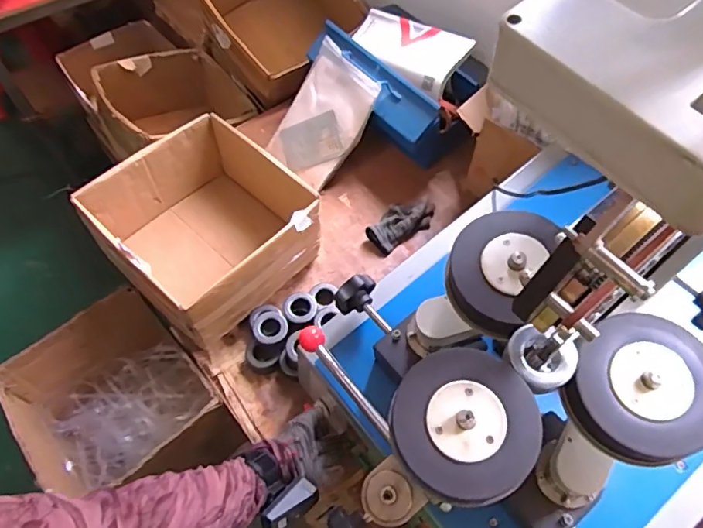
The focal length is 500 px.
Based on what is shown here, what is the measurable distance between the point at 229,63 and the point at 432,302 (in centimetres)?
97.8

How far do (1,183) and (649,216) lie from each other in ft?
7.40

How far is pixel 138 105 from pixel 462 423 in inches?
52.16

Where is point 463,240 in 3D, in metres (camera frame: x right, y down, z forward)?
(0.120, -0.025, 0.542)

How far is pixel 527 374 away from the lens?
0.48 m

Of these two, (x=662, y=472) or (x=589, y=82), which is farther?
(x=662, y=472)

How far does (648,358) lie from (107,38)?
1655 mm

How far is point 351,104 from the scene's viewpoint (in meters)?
1.08

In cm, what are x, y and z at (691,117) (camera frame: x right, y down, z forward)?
(11.9, -5.1, 17.6)

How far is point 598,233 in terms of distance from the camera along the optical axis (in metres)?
0.28

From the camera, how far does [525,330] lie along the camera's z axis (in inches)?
19.45

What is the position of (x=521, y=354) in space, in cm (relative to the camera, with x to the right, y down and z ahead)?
(16.3, 8.7, 48.2)

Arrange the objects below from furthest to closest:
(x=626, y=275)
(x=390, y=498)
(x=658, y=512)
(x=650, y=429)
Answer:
(x=658, y=512), (x=390, y=498), (x=650, y=429), (x=626, y=275)

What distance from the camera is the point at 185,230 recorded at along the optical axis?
1.03 m

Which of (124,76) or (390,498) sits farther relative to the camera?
(124,76)

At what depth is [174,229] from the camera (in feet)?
3.39

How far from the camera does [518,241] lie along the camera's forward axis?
0.54 metres

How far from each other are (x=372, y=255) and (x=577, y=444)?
0.59 metres

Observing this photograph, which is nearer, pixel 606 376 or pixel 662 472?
pixel 606 376

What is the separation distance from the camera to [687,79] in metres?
0.18

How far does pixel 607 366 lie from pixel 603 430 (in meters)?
0.06

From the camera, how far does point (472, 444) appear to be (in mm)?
451

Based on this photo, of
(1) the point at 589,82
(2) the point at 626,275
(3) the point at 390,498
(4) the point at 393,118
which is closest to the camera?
(1) the point at 589,82
